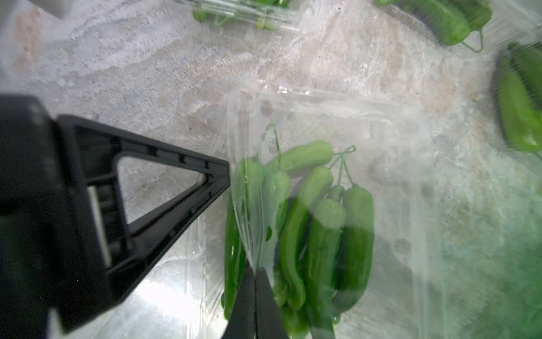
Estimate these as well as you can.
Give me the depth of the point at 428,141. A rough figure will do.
0.21 metres
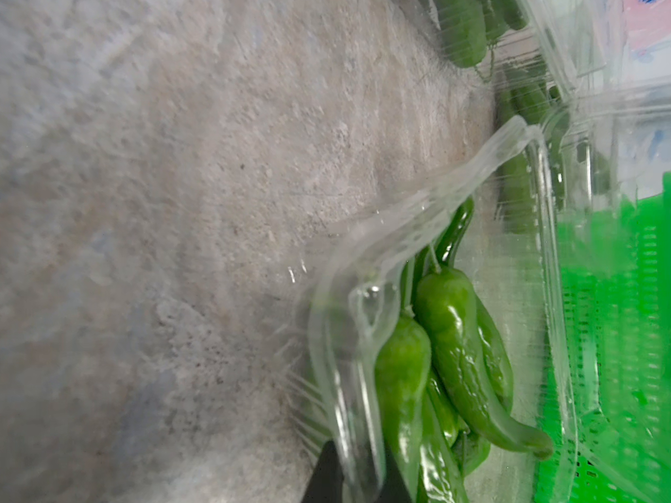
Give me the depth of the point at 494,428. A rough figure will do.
0.13 metres
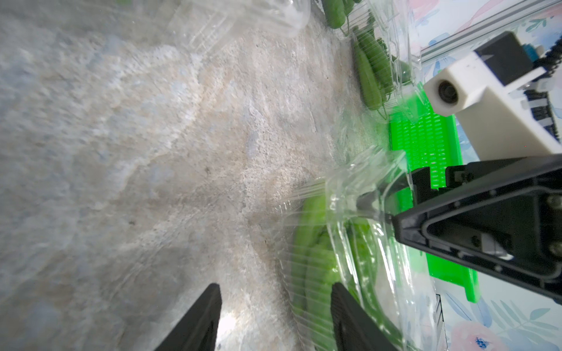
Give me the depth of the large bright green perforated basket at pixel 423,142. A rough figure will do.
0.35 metres
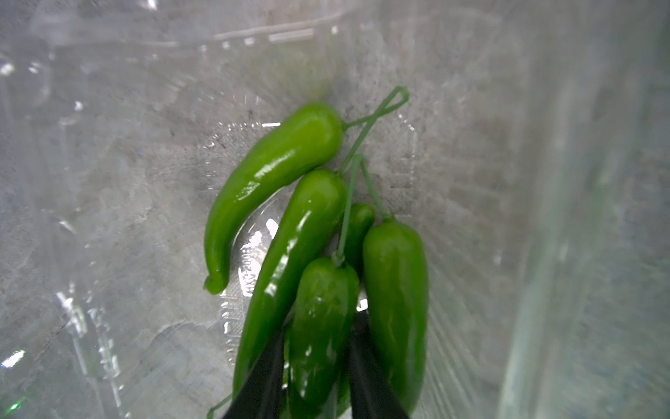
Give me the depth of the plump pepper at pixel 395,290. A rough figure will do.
0.08 metres
